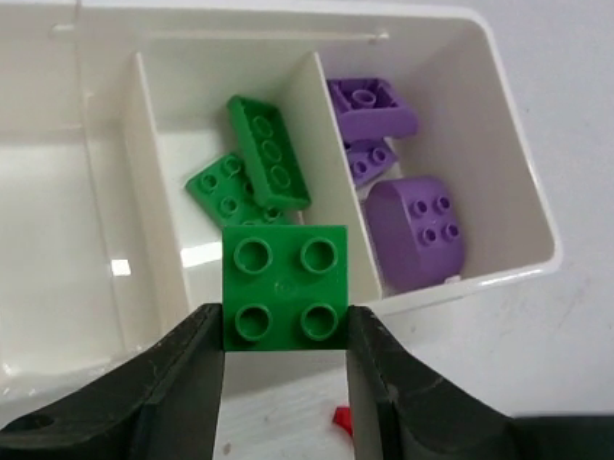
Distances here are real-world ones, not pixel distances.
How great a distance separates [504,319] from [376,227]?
113 millimetres

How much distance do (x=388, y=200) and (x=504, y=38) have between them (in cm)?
21.3

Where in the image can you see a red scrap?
(343,415)

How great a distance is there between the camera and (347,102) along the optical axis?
0.32 metres

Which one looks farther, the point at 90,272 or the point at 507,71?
the point at 507,71

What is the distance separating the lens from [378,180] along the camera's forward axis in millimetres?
346

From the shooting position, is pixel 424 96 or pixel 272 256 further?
pixel 424 96

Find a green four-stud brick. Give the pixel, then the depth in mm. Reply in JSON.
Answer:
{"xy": [283, 279], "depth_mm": 140}

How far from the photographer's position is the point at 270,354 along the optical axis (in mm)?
300

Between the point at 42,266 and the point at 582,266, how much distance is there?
1.156ft

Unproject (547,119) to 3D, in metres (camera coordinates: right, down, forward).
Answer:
(0.185, -0.085, 0.436)

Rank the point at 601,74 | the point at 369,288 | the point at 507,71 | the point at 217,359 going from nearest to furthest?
the point at 217,359, the point at 369,288, the point at 507,71, the point at 601,74

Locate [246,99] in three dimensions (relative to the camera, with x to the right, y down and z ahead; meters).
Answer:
(-0.033, -0.070, 0.311)

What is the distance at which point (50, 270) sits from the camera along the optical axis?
27.0 cm

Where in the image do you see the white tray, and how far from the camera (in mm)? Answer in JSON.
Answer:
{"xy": [182, 5], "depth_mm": 232}

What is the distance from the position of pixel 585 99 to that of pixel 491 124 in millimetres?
216

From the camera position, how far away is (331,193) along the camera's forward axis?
28.4 cm

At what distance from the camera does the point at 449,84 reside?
1.042 feet

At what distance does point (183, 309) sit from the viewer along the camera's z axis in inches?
8.96

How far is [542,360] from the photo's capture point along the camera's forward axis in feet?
1.20
